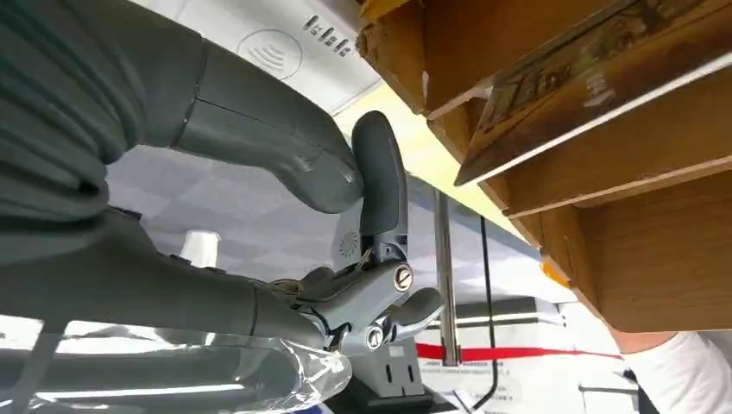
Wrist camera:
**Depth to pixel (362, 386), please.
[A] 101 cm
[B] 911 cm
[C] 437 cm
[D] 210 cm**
A

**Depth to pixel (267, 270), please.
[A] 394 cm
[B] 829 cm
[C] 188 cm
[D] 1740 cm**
A

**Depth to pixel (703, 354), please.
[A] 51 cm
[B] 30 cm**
A

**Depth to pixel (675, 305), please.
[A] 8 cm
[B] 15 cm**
B

